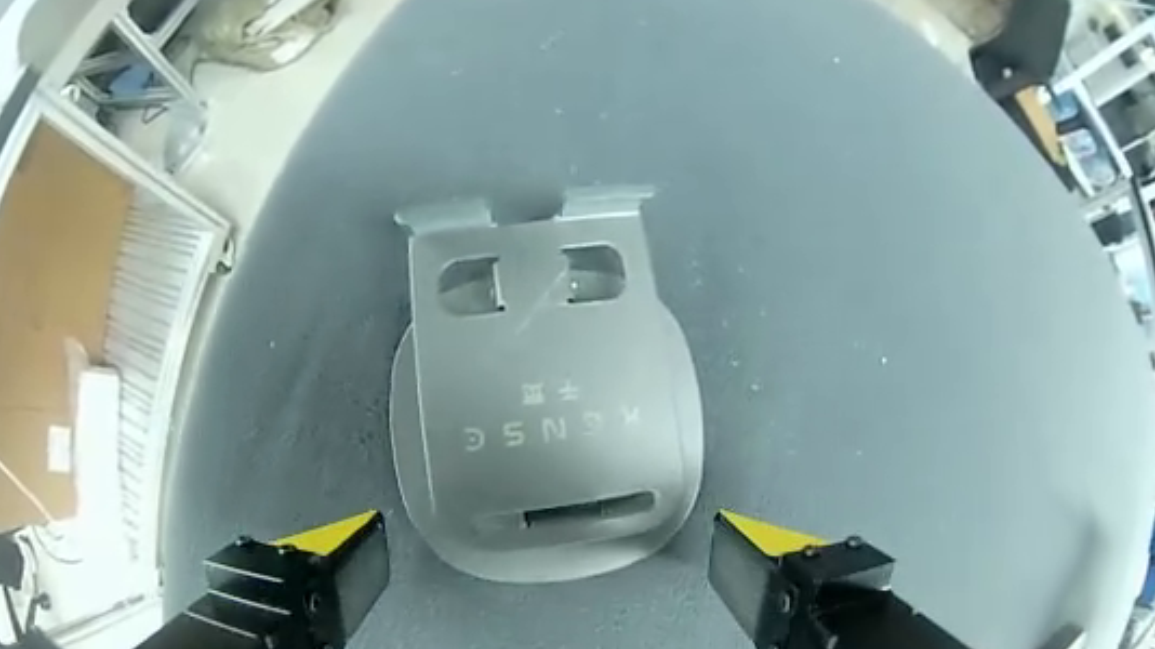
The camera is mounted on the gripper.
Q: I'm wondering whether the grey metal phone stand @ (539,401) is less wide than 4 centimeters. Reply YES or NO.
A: NO
